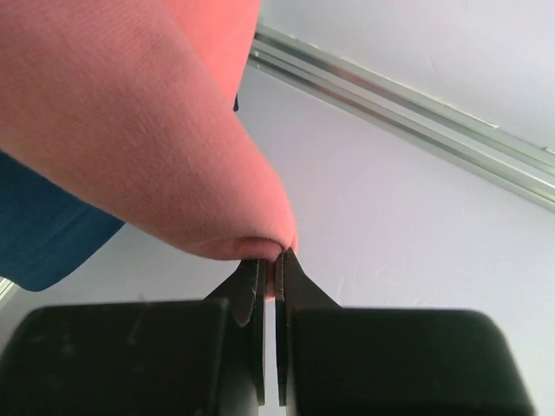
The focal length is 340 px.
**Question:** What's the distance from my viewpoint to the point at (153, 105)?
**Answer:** About 3.8 inches from the camera.

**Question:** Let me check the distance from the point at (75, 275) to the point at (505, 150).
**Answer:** About 14.4 inches apart.

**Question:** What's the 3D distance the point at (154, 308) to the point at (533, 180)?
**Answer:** It's about 12.9 inches.

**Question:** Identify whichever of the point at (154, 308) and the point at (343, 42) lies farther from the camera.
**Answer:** The point at (343, 42) is more distant.

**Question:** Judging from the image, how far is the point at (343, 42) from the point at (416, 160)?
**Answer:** 5.0 inches or so.

